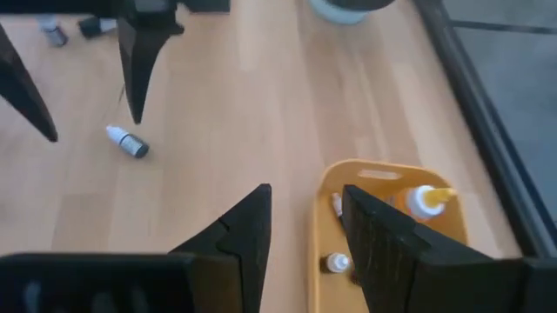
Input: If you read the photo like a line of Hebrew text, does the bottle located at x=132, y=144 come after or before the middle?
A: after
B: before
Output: A
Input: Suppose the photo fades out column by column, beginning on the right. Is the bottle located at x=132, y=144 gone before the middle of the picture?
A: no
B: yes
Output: A
